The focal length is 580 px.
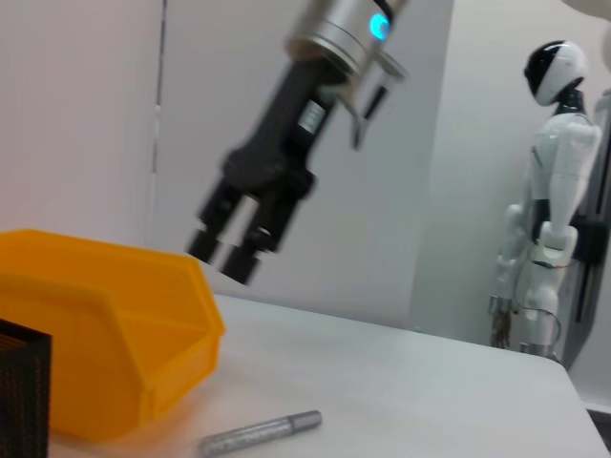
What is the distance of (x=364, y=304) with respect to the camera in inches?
32.67

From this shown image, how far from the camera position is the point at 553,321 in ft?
5.659

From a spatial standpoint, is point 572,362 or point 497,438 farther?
point 572,362

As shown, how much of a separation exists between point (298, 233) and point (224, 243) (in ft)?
0.371

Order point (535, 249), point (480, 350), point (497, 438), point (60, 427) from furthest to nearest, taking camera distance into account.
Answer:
1. point (535, 249)
2. point (480, 350)
3. point (497, 438)
4. point (60, 427)

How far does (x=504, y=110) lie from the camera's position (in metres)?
2.437

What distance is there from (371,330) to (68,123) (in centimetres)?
45.5

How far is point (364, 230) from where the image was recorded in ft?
2.687

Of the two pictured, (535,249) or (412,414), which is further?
(535,249)

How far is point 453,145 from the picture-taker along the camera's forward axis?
8.167ft

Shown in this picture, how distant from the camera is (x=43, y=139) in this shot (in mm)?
644

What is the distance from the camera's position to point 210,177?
2.812 ft

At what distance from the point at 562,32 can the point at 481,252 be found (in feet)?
3.096

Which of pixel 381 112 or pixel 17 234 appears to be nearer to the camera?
pixel 17 234

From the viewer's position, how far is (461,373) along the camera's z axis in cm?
65.5

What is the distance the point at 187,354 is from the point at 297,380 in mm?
160

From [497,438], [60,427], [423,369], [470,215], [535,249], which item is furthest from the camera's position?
[470,215]

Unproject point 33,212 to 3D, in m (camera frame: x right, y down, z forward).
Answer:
(-0.292, -0.021, 0.647)

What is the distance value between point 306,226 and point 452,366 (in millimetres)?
283

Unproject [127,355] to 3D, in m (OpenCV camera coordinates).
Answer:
(-0.116, 0.084, 0.396)

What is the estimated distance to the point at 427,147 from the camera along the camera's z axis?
79.2cm

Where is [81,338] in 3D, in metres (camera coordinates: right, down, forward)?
(-0.151, 0.074, 0.407)

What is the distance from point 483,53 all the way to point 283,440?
7.538ft
